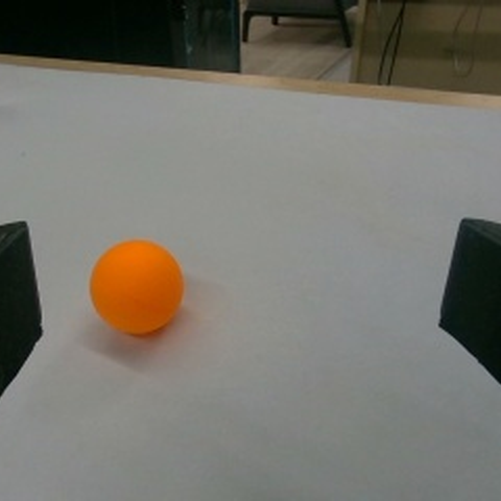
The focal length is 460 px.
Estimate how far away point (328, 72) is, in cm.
230.4
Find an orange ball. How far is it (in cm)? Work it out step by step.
Position in the image: (136, 284)
Edges: (136, 241), (136, 335)
Size in the image = 335 - 241 = 94 px
Actual size: about 3.9 cm
Distance from the camera = focal length * actual size / size in the image = 460 * 3.9 / 94 = 19.1 cm
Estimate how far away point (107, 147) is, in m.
0.362
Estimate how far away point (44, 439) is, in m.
0.162
